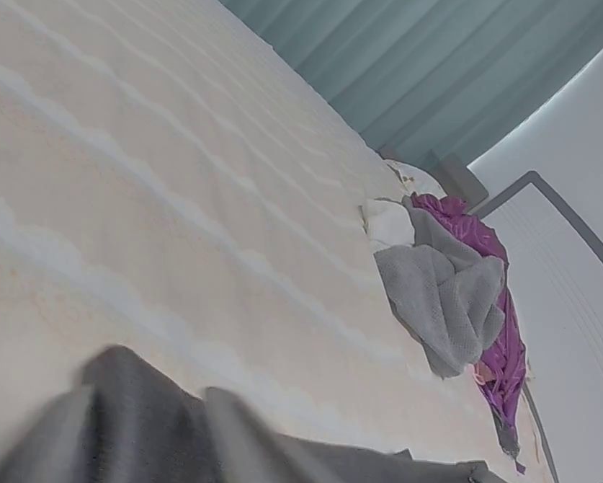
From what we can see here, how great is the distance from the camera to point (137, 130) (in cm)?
19.8

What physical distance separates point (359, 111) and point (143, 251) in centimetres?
159.7

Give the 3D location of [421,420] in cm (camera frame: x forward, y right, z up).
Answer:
(31.1, 10.7, -14.5)

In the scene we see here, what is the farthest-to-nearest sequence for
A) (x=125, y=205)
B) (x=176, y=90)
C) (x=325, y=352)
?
(x=176, y=90)
(x=325, y=352)
(x=125, y=205)

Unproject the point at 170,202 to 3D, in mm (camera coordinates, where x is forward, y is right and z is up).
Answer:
(186, -67, 20)

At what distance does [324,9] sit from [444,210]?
3.588 feet

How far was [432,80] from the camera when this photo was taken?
1553 millimetres

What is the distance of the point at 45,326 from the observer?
0.308 feet

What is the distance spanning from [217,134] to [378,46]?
4.530 ft

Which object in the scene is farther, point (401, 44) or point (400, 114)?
point (400, 114)

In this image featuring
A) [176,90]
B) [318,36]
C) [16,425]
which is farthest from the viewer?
[318,36]

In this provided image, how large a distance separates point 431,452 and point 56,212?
32.3 centimetres

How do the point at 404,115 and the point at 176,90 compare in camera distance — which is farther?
the point at 404,115

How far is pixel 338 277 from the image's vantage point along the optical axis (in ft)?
1.072

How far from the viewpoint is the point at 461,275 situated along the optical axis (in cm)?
43.5

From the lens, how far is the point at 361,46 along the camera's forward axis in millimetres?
1424

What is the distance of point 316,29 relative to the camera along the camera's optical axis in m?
1.357

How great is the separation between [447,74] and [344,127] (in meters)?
0.773

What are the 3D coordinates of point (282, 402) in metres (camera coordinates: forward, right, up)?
(0.176, -0.005, -0.076)

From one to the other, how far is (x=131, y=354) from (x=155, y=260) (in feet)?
0.169

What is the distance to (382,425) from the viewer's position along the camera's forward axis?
248mm

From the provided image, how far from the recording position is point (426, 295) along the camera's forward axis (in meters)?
0.416

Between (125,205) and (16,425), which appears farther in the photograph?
(125,205)
